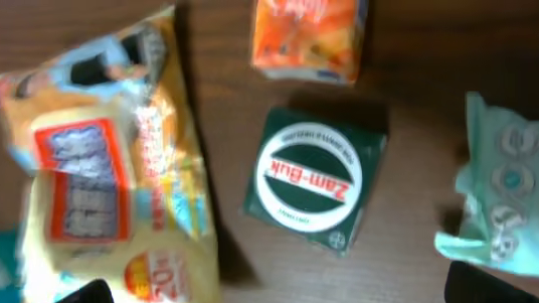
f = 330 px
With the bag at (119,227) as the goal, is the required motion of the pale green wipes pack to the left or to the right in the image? left
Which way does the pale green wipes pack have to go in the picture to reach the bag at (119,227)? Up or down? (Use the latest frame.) down
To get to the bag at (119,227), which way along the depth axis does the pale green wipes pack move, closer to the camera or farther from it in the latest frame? farther
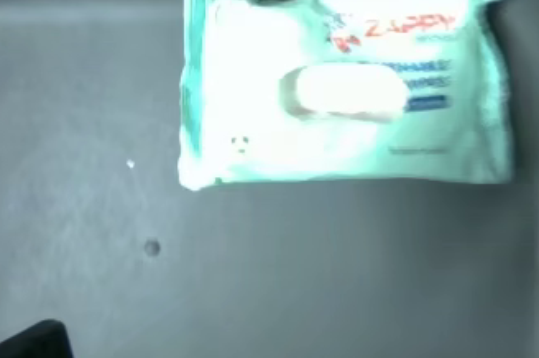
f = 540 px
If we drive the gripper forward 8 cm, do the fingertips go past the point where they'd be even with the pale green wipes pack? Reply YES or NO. NO.
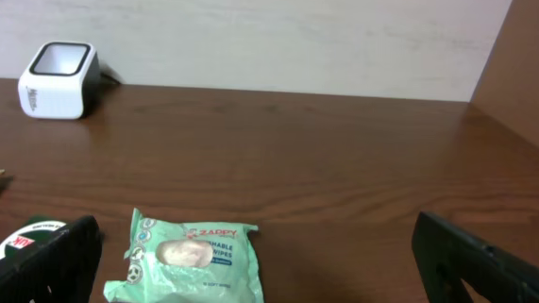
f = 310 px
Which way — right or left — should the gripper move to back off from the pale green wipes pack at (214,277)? right
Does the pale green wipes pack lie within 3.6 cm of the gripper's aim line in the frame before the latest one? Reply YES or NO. YES.
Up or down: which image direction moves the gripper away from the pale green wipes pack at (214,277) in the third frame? up
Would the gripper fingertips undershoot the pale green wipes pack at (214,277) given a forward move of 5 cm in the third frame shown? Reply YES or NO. YES.
